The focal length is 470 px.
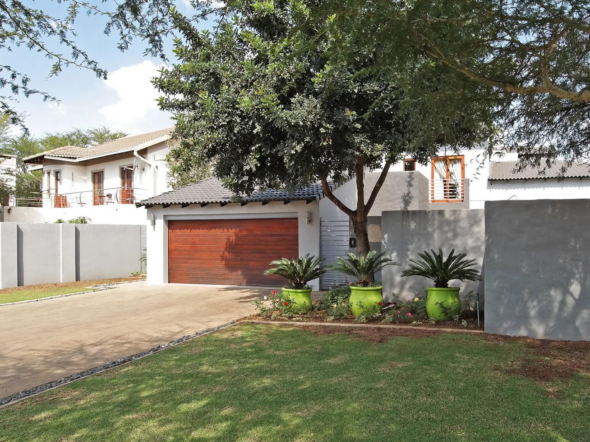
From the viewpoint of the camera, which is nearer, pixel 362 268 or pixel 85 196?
pixel 362 268

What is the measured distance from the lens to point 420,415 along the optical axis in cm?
438

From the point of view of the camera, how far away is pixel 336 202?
11.3 meters

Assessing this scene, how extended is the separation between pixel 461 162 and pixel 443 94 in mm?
12497

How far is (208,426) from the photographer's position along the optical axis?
14.5 ft

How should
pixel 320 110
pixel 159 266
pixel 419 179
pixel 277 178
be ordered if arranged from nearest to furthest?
pixel 320 110, pixel 277 178, pixel 419 179, pixel 159 266

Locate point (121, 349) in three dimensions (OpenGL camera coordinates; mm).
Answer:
(-2790, -2086, -7902)

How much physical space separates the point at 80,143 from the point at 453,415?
51.6 metres

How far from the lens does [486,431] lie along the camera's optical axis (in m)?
3.97

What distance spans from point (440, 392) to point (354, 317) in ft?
14.8

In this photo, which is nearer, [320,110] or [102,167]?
[320,110]

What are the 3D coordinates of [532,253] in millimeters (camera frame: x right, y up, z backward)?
(3792, -526, -7200)

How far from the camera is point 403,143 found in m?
8.97

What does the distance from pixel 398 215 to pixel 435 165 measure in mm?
8481

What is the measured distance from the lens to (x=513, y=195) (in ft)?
73.4

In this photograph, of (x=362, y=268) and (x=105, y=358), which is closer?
(x=105, y=358)

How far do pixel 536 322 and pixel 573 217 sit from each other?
1759 mm

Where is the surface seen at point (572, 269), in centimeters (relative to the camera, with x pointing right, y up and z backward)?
(432, -75, -695)

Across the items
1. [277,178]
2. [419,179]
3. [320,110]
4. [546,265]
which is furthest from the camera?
[419,179]

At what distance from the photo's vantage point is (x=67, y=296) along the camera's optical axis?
1500cm

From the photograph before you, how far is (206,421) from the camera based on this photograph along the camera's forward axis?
4.55 meters

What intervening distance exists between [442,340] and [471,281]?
2.49m

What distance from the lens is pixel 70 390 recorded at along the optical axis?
19.1 ft
